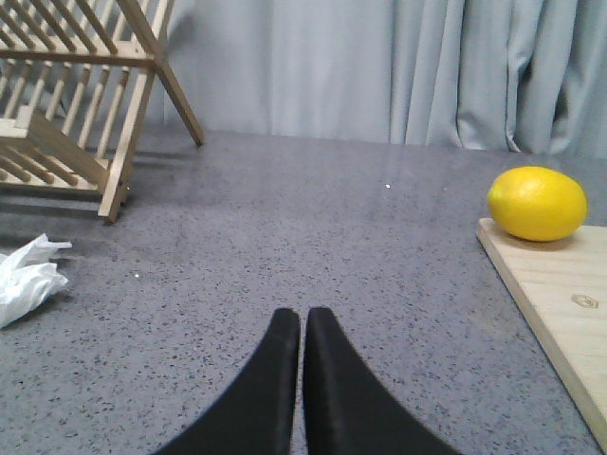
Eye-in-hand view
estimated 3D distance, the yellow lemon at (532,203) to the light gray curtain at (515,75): 0.374 m
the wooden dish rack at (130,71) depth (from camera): 0.534 m
